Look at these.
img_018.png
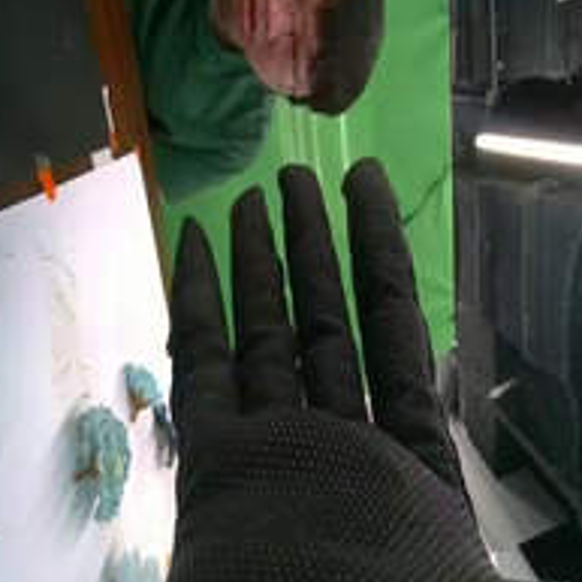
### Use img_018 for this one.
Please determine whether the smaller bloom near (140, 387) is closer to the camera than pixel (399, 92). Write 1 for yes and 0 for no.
1

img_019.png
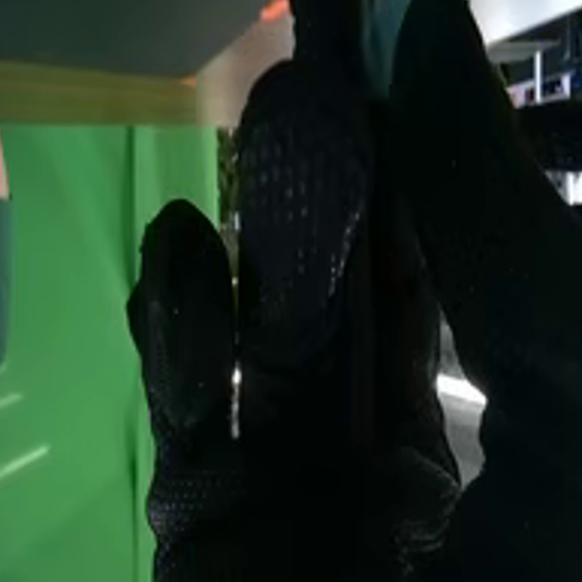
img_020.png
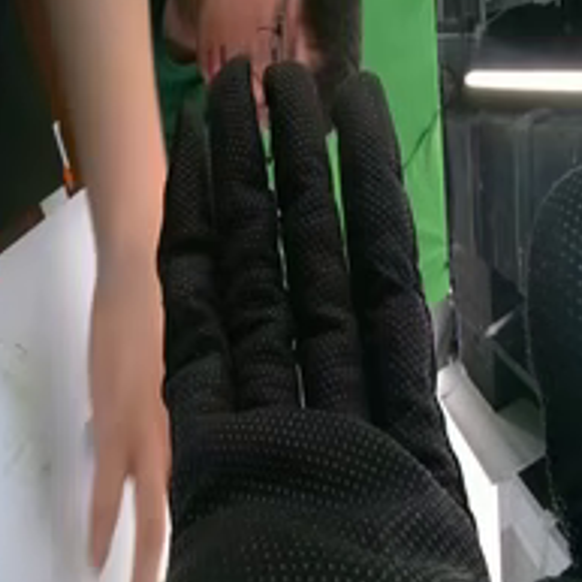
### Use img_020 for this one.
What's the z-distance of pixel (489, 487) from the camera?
~344 cm

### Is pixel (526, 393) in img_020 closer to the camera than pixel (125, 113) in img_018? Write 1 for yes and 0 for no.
0

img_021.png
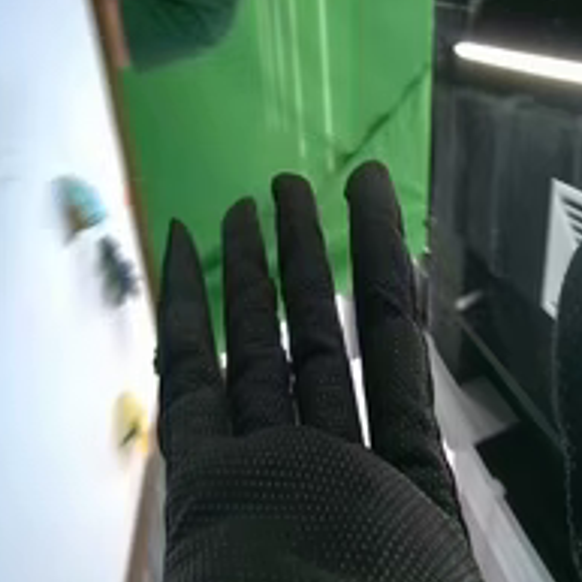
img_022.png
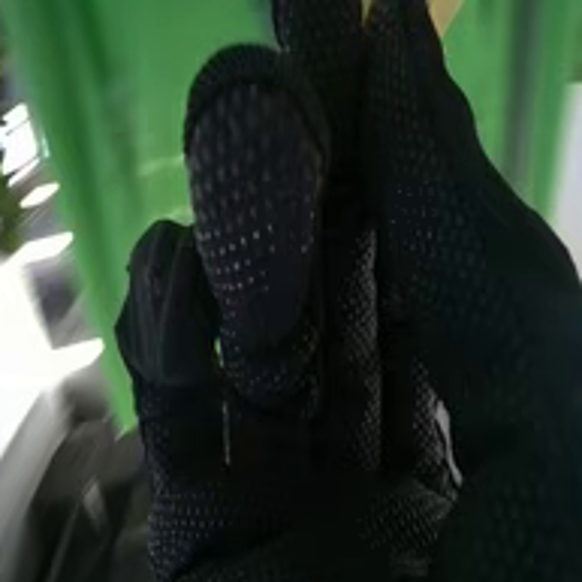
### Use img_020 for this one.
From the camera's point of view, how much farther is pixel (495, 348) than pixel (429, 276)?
~165 cm

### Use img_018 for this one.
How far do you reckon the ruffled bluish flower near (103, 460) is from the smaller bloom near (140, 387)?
~9 cm

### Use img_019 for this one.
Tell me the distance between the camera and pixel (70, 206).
~109 cm

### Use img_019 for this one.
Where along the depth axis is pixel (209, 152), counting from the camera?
~135 cm

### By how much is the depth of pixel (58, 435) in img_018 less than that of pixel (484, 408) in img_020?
379 cm

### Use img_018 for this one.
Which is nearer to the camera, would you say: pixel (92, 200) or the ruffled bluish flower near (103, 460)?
the ruffled bluish flower near (103, 460)

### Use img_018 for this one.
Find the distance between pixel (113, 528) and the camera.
~26 cm

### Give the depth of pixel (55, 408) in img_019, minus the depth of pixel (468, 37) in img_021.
-168 cm

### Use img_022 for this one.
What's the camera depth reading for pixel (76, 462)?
~363 cm

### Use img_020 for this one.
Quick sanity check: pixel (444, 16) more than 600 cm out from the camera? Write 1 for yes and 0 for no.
0

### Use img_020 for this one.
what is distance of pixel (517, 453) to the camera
~344 cm

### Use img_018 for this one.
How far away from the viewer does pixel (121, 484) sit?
~23 cm

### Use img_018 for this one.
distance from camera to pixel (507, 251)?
~281 cm

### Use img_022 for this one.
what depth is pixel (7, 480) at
~324 cm

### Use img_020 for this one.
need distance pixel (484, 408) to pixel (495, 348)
~73 cm

